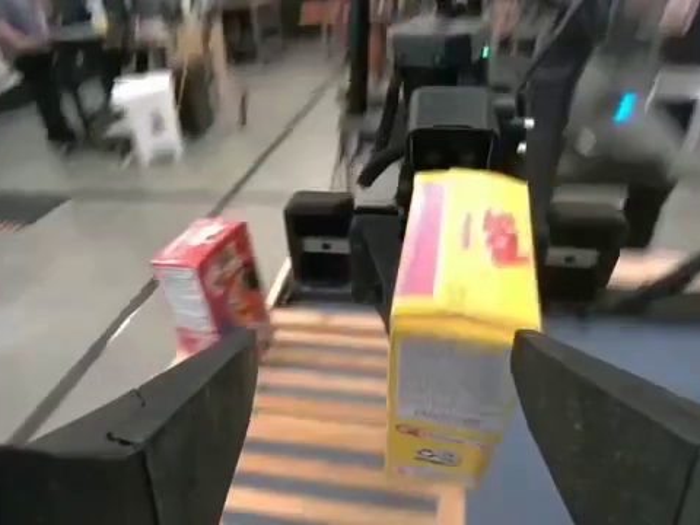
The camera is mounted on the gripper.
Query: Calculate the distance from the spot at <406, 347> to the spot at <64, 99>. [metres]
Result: 4.83
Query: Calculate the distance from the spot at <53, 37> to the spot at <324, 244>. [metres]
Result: 4.55
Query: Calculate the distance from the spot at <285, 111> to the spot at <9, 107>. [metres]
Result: 2.92
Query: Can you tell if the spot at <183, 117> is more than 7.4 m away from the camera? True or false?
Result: False
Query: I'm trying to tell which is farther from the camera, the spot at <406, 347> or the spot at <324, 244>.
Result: spot at <324, 244>
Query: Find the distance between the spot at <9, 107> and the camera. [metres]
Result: 4.92
